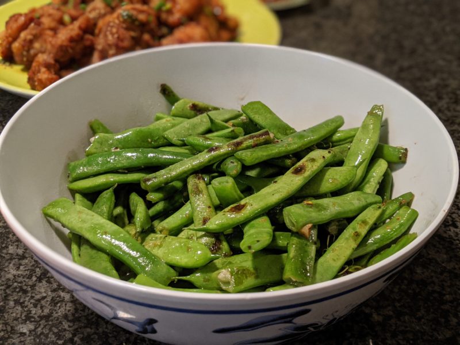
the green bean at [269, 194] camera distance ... 290 mm.
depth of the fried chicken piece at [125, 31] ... 437 mm.
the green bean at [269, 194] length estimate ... 69 mm.
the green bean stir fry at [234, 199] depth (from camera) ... 299 mm.
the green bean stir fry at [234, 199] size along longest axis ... 171 mm.
